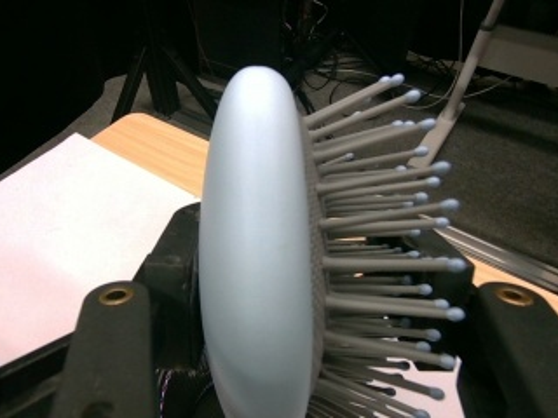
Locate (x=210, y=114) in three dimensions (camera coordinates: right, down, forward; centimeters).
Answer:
(-26.7, -36.6, 144.7)

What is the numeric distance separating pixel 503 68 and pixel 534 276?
0.726m

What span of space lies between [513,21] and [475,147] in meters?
0.437

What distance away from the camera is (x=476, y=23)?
1.503m

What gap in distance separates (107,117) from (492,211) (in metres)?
1.441

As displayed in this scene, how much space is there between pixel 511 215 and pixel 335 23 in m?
1.104

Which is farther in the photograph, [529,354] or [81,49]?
[81,49]

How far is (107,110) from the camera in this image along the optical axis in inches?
58.64

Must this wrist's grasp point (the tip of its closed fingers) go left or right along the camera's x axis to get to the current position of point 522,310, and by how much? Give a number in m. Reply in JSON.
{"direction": "right", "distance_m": 0.040}

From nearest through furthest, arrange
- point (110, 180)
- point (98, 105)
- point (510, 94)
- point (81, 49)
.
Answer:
1. point (110, 180)
2. point (81, 49)
3. point (98, 105)
4. point (510, 94)

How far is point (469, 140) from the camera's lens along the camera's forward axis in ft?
4.956

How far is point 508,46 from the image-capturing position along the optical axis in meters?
1.302

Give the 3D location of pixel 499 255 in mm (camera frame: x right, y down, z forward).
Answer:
(660, 139, 1172)

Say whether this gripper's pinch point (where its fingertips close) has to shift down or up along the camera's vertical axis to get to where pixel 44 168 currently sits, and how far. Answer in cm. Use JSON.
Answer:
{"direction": "up", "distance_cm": 5.4}

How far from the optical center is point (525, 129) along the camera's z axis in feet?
5.121

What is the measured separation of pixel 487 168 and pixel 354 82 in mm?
671

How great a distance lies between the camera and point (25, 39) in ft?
3.471

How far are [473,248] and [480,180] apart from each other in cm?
31.7

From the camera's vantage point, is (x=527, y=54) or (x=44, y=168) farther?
(x=527, y=54)

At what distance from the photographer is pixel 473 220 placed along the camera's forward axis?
4.110 feet

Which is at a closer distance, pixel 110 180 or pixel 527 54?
pixel 110 180

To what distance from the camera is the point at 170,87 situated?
1.496 m

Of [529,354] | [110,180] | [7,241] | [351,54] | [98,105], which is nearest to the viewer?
[529,354]

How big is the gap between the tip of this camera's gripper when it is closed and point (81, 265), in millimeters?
301

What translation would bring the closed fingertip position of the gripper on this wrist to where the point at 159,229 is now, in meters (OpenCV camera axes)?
(-0.123, 0.014, 0.263)

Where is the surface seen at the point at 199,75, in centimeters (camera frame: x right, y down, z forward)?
(-36.6, -61.3, 172.0)

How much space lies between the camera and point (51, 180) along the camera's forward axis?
41.3cm
